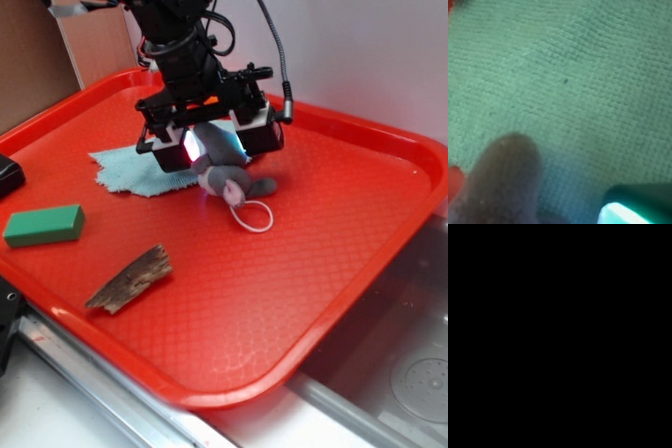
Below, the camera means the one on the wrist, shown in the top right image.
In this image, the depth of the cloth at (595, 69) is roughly 8.3 cm.
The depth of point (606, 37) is 8.5 cm.
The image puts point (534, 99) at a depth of 8.2 cm.
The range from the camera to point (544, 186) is 7.7 cm.
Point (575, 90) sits 8.2 cm from the camera.
